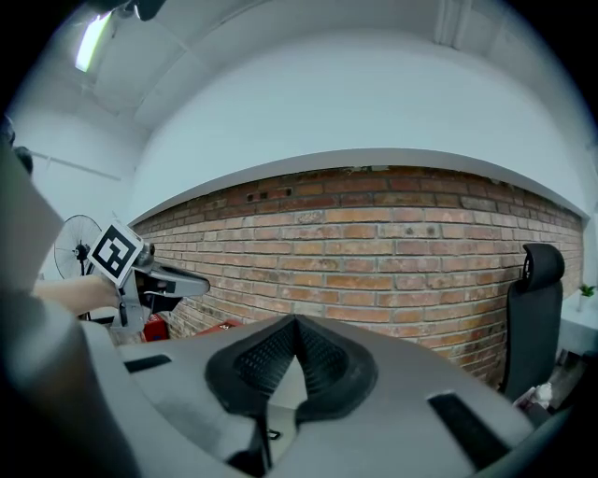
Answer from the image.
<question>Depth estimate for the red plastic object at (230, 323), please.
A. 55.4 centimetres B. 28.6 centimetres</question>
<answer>A</answer>
